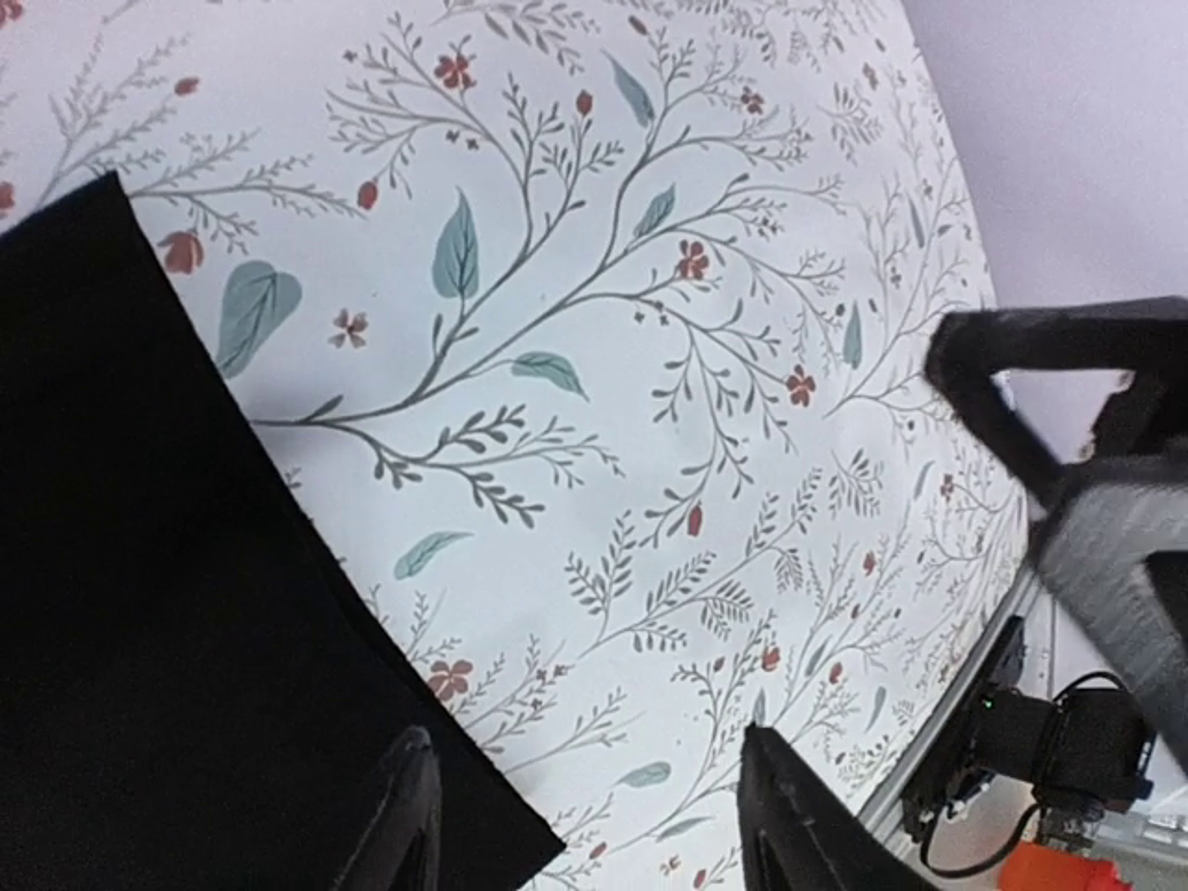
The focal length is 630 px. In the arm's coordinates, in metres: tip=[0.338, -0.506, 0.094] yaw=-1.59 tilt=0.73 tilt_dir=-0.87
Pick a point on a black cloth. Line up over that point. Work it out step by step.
Black cloth: at (205, 687)
Where the gripper would land: (413, 625)
Offset right in the image ≈ -0.059 m
Offset up in the image ≈ -0.006 m
Image right, in the arm's axes = (cos(yaw), sin(yaw)) = (cos(-1.59), sin(-1.59)) = (-0.019, -1.000)
Image up, in the arm's axes = (-sin(yaw), cos(yaw)) = (1.000, -0.019)
Move = offset right · image right + offset up · image up = -0.059 · (-0.019, -1.000) + (-0.006) · (1.000, -0.019) = (-0.005, 0.059) m
Target = tip + move = (0.338, -0.506) + (-0.005, 0.059) = (0.333, -0.447) m
Length of the move = √((-0.005)² + 0.059²) = 0.059 m
Already lined up (within 0.02 m)? 0.059 ≥ 0.02, so no
